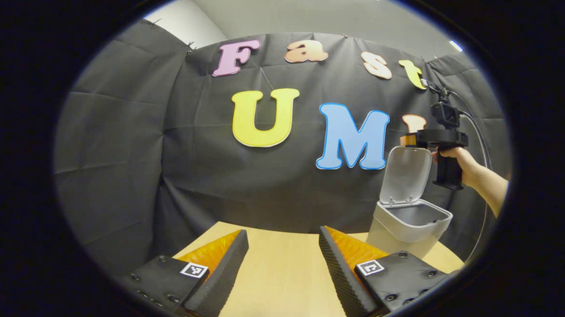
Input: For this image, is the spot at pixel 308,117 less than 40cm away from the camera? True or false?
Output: False
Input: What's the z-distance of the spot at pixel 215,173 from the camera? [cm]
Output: Roughly 78.8cm from the viewpoint.
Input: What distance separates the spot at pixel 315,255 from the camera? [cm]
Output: It's roughly 51.9cm from the lens.
